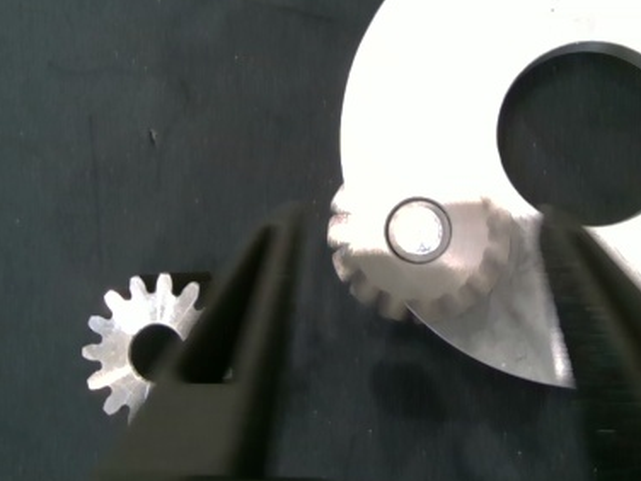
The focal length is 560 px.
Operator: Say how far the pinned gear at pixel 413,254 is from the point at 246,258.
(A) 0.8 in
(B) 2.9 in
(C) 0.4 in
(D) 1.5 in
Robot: D
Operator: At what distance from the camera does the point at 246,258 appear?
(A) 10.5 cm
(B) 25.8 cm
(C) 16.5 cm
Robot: A
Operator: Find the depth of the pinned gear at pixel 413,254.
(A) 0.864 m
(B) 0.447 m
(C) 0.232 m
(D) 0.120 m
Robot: D
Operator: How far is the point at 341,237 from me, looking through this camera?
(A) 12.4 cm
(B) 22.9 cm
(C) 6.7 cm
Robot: A
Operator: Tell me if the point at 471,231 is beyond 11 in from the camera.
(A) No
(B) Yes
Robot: A
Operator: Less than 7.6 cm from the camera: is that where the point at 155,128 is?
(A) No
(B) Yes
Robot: A
